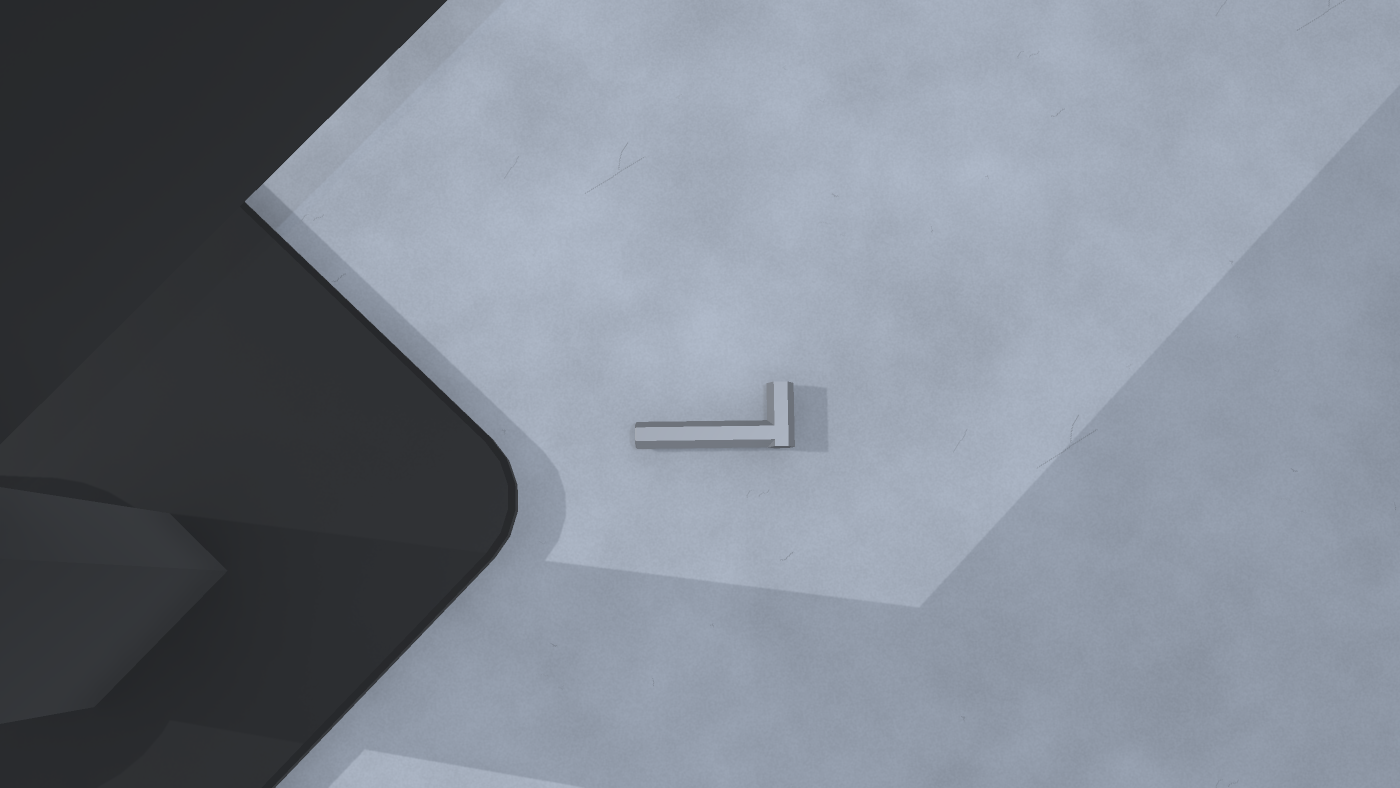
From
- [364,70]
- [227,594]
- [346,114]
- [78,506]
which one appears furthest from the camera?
[346,114]

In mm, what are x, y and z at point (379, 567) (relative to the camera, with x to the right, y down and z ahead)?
(-96, 52, 457)

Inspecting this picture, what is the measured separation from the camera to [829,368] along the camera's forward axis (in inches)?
18.66

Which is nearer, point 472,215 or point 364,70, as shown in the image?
point 364,70

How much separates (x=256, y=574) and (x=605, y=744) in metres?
0.116

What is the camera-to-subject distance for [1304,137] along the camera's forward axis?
483 millimetres

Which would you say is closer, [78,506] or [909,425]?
[78,506]

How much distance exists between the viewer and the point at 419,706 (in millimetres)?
461

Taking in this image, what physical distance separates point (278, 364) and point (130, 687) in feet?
0.343

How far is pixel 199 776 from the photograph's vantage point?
449mm

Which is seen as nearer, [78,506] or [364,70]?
[364,70]

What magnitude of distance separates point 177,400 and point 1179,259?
31.1 centimetres

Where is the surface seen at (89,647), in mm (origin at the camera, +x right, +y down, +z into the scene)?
(-161, 67, 404)

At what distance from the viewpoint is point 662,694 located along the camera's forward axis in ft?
1.513

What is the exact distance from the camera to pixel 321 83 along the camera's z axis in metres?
0.331

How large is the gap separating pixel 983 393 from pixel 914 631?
7.6 cm

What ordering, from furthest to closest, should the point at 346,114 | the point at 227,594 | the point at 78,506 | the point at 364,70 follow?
the point at 346,114
the point at 227,594
the point at 78,506
the point at 364,70

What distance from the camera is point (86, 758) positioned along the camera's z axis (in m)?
0.450

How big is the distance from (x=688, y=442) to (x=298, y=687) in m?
0.136

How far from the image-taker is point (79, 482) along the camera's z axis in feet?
1.512

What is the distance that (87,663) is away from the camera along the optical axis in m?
0.414

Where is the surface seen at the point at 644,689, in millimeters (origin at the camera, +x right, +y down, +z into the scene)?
(-17, 89, 461)

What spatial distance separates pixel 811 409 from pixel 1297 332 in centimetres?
15.3
